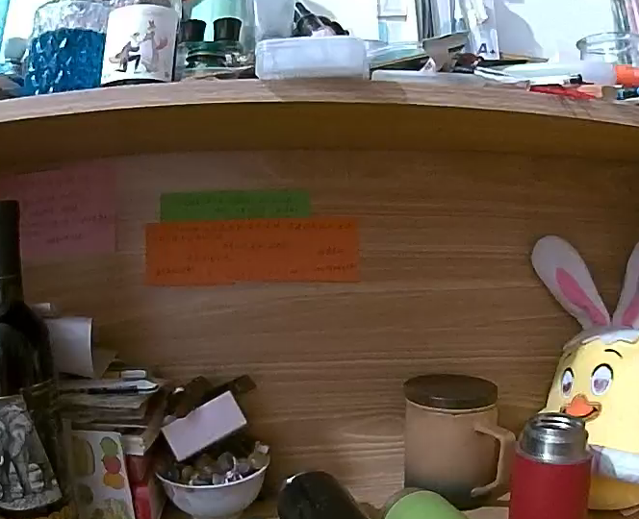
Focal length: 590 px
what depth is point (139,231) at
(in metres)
I'd say 0.57 m.
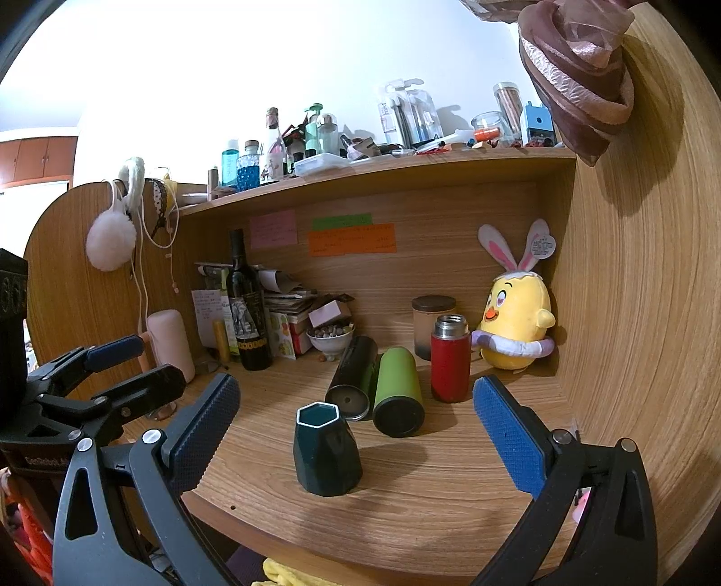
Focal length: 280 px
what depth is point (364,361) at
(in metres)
I'd say 0.45 m.
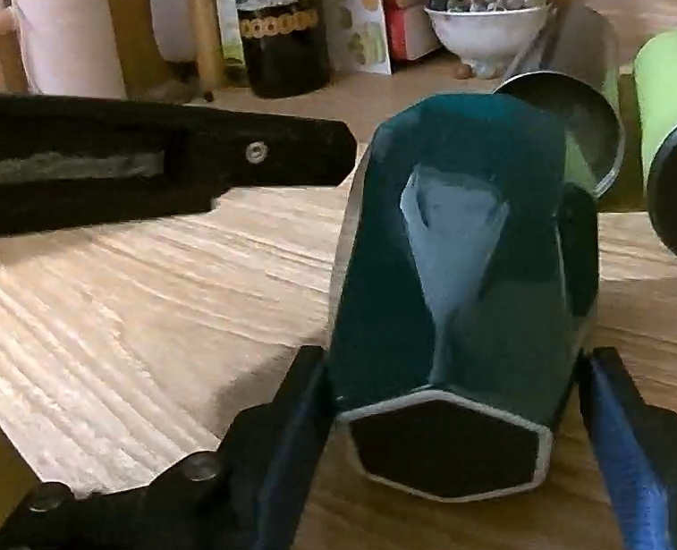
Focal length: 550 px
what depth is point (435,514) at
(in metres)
I'd say 0.12 m.
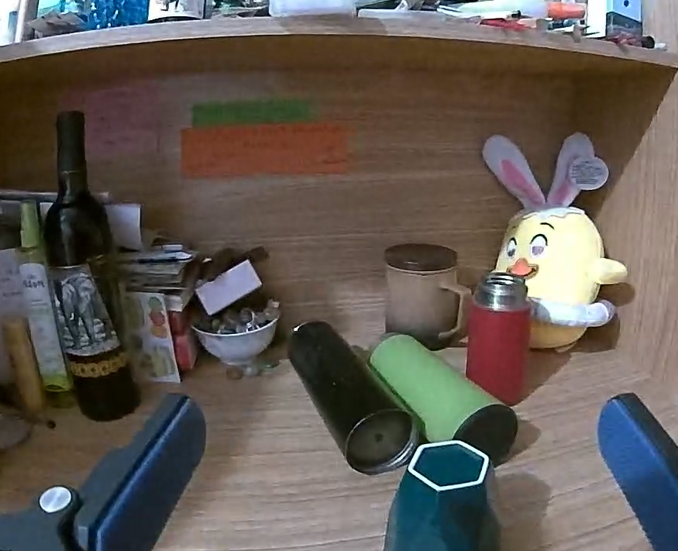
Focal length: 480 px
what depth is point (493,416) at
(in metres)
I'd say 0.34 m.
